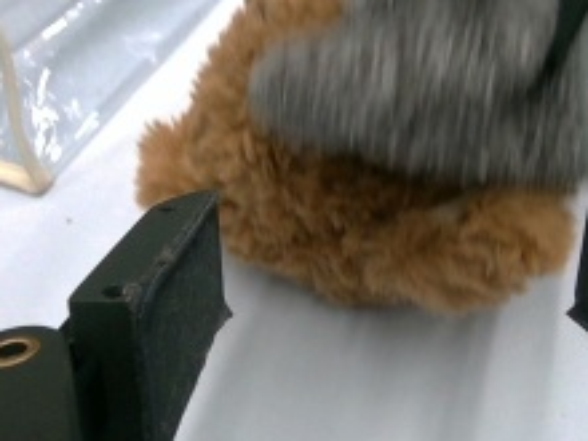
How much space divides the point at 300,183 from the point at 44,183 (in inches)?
6.73

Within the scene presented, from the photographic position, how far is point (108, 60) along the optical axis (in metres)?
0.359

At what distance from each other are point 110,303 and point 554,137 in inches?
4.55

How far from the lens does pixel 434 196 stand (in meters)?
0.163

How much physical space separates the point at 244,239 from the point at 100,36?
0.244 metres

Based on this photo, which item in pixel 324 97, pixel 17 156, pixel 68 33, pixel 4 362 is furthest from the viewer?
pixel 68 33

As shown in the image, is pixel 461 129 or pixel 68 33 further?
pixel 68 33

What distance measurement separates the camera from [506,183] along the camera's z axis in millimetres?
147

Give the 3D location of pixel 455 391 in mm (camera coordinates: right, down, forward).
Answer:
(56, 59, 199)

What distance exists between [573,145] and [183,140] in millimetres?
123

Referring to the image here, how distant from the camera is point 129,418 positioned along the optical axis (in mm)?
72

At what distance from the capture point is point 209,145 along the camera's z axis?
0.604ft

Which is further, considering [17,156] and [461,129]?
[17,156]

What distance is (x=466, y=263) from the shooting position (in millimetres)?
153

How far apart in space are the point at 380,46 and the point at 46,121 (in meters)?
0.256

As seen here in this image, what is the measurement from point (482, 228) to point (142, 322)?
10.4 centimetres

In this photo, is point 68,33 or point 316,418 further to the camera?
point 68,33

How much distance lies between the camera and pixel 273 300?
0.768 feet

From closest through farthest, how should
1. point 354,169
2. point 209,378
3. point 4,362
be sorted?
point 4,362 → point 354,169 → point 209,378

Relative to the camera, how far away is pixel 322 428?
200 millimetres

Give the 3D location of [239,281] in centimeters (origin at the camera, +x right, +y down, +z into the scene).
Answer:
(-2.2, 2.5, 24.2)

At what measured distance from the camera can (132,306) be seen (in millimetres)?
69

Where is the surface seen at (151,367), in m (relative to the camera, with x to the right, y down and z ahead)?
(-0.017, 0.017, 0.072)
